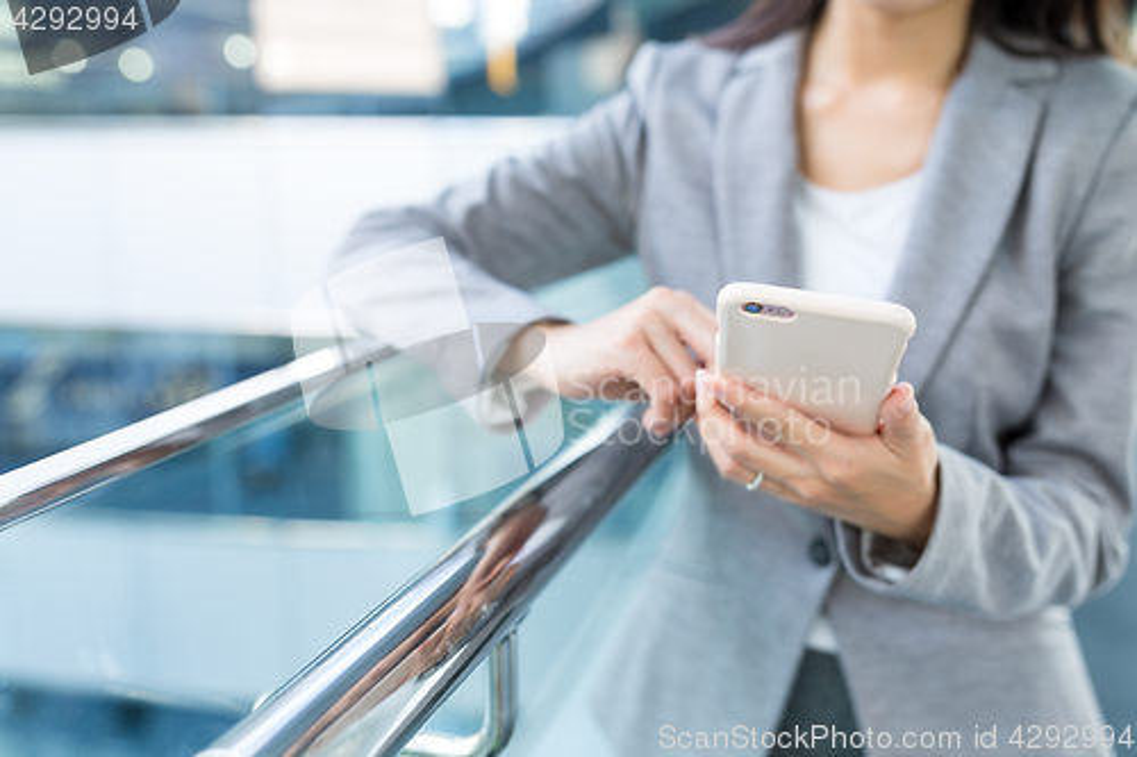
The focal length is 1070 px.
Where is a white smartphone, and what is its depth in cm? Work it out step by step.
Position in the image: (815, 351)
Edge pixels: (719, 321), (894, 373)
Size in the image = √((894 − 719)² + (373 − 321)²) = 183 px
Actual size ≈ 7.0 cm
Depth = focal length × actual size / size in the image = 1070 × 7.0 / 183 = 40.9 cm
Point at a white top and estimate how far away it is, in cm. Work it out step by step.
Position in the image: (853, 262)
Edge pixels: (817, 649), (862, 189)
Size in the image = √((862 − 817)² + (649 − 189)²) = 462 px
Actual size ≈ 24.3 cm
Depth = focal length × actual size / size in the image = 1070 × 24.3 / 462 = 56.3 cm
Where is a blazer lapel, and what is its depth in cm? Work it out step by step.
Position in the image: (967, 194)
Edge pixels: (908, 380), (1013, 57)
Size in the image = √((1013 − 908)² + (380 − 57)²) = 340 px
Actual size ≈ 17.2 cm
Depth = focal length × actual size / size in the image = 1070 × 17.2 / 340 = 54.1 cm
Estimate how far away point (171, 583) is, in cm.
57.8
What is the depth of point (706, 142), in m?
0.599
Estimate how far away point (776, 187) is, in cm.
56.1
